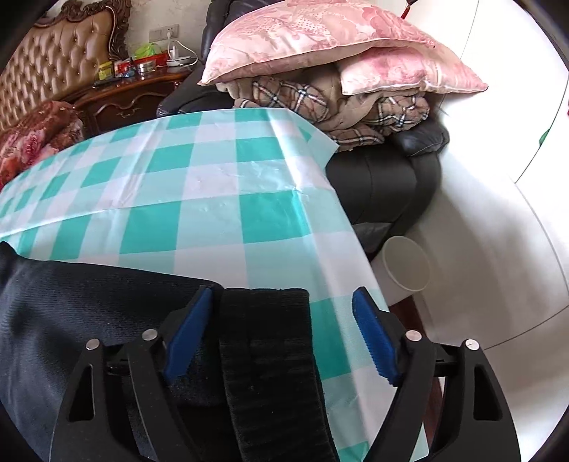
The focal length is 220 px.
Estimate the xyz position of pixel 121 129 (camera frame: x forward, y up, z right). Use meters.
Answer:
(0.281, 0.194, -0.300)

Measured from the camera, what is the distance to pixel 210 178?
8.46 inches

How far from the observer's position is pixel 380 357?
0.244ft

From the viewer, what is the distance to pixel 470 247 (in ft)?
1.847

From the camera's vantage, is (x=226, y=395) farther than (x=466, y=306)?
No

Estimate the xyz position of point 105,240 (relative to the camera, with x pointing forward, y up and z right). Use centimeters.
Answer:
(15.6, -0.4, -17.1)

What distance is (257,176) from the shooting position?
0.224 meters

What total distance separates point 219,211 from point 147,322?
4.51 inches

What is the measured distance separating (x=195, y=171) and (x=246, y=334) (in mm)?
186

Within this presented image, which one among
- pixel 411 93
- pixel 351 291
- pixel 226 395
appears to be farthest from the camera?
pixel 411 93

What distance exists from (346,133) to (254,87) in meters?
0.258

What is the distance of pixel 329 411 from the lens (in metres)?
0.104

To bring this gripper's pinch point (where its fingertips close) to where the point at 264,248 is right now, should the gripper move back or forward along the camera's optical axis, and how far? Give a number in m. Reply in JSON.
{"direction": "forward", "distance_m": 0.043}

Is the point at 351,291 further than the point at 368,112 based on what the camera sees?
No

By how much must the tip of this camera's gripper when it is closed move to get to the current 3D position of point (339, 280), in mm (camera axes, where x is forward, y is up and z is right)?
(33, 2, 40)

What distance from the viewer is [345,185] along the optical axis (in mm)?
534

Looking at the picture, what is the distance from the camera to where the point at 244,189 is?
0.210 metres

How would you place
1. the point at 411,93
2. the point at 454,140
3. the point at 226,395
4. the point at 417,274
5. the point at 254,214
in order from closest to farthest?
the point at 226,395 < the point at 254,214 < the point at 411,93 < the point at 454,140 < the point at 417,274

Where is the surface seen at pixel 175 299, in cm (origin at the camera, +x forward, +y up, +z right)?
(11.8, -3.8, -6.8)

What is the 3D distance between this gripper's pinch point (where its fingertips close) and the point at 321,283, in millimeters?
38

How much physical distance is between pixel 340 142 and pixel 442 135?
398mm

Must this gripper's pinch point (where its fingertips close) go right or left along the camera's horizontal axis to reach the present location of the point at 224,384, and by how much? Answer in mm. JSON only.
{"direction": "left", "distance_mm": 34}

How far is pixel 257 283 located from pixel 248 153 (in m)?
0.165

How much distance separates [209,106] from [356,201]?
0.438 m

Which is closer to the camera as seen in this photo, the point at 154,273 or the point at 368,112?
the point at 154,273

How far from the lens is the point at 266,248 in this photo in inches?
6.78

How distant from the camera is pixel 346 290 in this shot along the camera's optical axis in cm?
15.8
